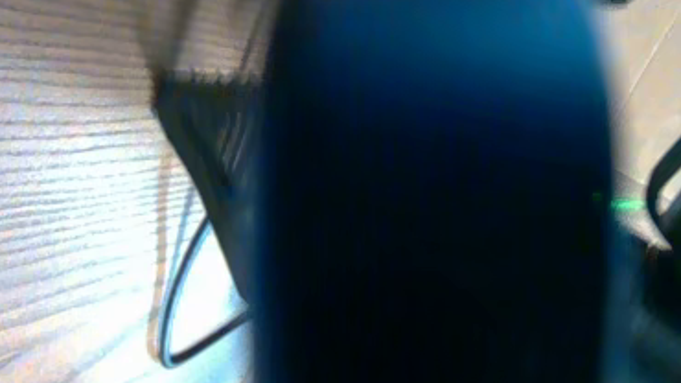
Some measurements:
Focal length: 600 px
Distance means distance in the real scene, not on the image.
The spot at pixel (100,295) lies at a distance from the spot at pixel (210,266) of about 8 centimeters.
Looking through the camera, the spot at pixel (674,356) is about 14 centimeters away.
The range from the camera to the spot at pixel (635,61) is 78 centimeters.
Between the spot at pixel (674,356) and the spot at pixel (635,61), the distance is 75 centimeters.
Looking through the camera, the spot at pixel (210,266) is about 32 centimeters away.
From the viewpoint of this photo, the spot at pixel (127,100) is 19 centimeters away.
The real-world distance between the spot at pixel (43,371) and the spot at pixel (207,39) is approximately 14 centimeters.
